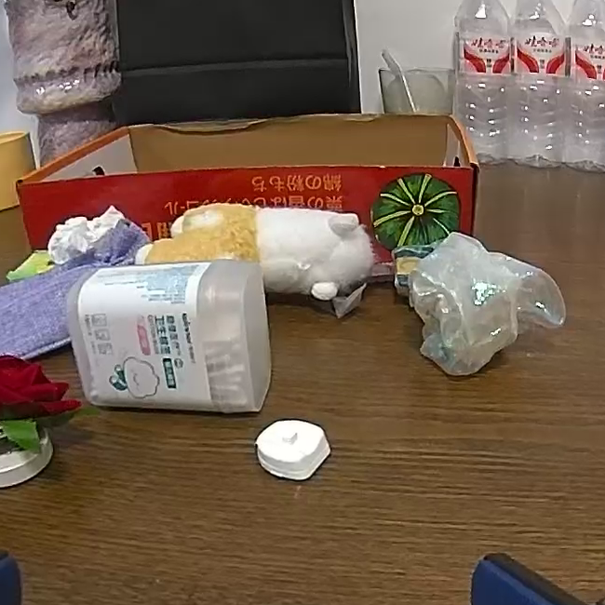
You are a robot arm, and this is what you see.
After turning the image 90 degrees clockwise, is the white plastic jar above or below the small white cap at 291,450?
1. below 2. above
2
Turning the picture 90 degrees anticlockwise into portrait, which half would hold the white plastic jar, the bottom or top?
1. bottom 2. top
1
